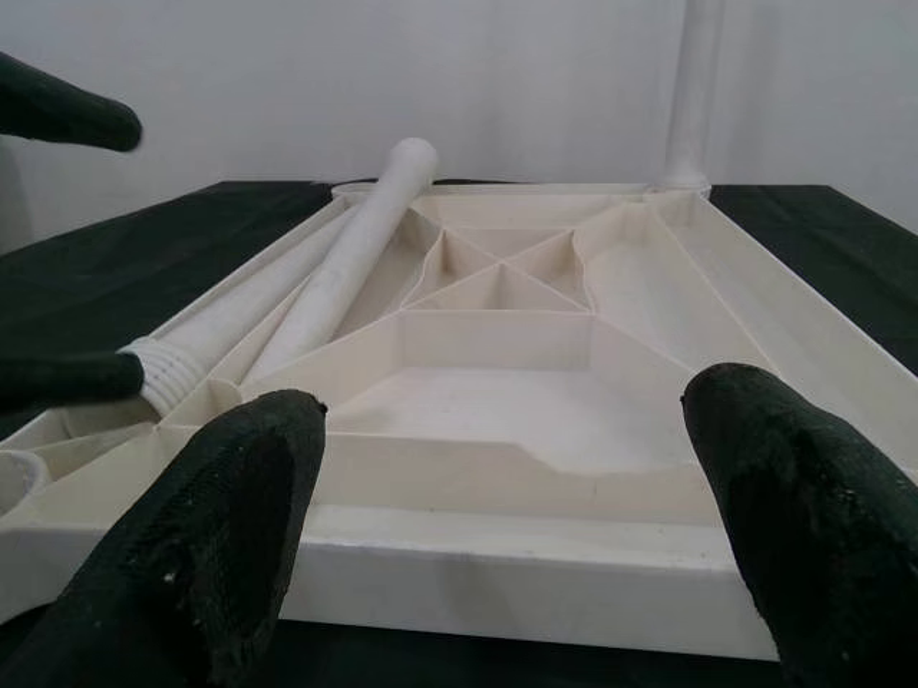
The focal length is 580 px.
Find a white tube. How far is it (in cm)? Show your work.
Pixel: (696, 70)
Endpoints: (674, 92), (712, 95)
Size in the image = √((712 − 674)² + (95 − 92)²) = 38 px
Actual size ≈ 3.3 cm
Depth = focal length × actual size ÷ size in the image = 580 × 3.3 ÷ 38 = 50.4 cm
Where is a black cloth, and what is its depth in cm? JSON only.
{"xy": [83, 290], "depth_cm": 46.4}
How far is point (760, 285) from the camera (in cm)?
33.3
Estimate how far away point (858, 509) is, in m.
0.06
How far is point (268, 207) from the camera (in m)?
0.70
